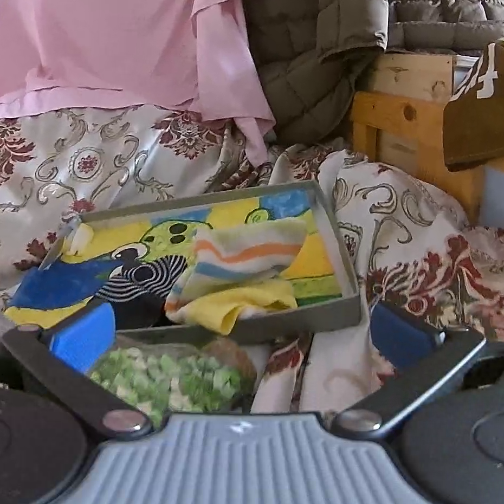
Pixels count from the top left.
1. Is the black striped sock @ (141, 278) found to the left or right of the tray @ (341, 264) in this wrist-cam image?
left
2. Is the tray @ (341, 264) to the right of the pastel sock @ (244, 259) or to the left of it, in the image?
right
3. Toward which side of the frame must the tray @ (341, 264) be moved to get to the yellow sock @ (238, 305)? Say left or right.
left
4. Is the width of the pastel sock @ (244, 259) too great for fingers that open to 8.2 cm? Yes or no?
no
